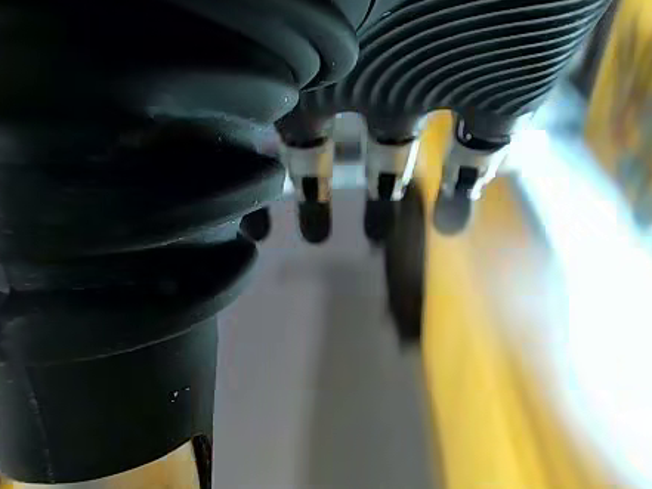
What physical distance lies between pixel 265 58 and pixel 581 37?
6.6 cm

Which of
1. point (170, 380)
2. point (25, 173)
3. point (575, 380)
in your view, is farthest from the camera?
point (575, 380)

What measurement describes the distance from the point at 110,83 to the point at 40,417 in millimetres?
52

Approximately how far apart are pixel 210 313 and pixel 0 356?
0.029 m

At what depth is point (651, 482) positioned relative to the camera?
0.954 ft

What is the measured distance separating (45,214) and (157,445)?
49 mm

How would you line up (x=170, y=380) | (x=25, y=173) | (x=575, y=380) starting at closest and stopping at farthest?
(x=25, y=173) < (x=170, y=380) < (x=575, y=380)

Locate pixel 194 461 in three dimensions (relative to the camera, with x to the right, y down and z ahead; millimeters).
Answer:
(-28, 46, 90)

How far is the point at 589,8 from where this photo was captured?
84 millimetres

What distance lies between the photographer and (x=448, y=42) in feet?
0.301

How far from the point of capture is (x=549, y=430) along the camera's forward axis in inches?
12.35

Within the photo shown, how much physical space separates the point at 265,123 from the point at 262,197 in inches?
0.46

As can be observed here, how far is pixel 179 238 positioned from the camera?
6.6 cm

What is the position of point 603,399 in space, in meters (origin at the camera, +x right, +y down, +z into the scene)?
(0.215, 0.120, 0.338)

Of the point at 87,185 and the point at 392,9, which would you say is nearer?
the point at 87,185

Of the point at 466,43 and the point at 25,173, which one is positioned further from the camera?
the point at 466,43

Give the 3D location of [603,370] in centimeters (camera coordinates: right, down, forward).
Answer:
(22.8, 10.3, 36.1)

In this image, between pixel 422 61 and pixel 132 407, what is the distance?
8.6cm

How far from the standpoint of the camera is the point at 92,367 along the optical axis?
0.217ft

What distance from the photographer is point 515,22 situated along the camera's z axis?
8.9 centimetres

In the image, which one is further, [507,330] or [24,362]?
[507,330]

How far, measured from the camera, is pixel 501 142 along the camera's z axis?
0.457 ft

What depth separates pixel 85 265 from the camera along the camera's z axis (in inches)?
2.40
